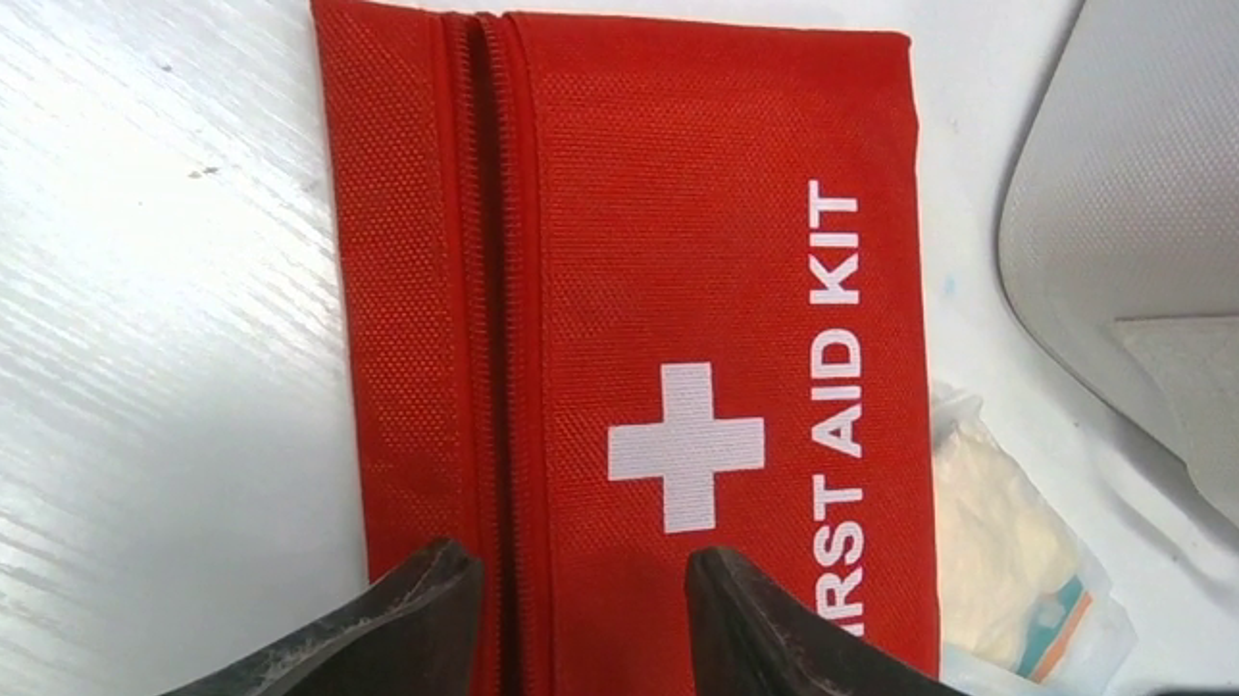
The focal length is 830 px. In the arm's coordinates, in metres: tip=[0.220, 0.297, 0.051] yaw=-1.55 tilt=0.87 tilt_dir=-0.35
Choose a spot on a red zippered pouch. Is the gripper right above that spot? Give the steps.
Red zippered pouch: pixel (626, 187)
Spot straight below the gripper: (544, 541)
Error right in the image ≈ 0.017 m
Error up in the image ≈ 0.071 m
Image right, in the arm's axes = (cos(yaw), sin(yaw)) = (cos(-1.55), sin(-1.55)) = (0.021, -1.000)
Image up, in the arm's axes = (-sin(yaw), cos(yaw)) = (1.000, 0.021)
Move = error right · image right + error up · image up = 0.017 · (0.021, -1.000) + 0.071 · (1.000, 0.021) = (0.071, -0.016) m
New position = tip + move = (0.220, 0.297) + (0.071, -0.016) = (0.291, 0.281) m
Distance to move = √(0.071² + (-0.016)²) = 0.073 m
Lined up (within 0.02 m)? 0.073 ≥ 0.02, so no
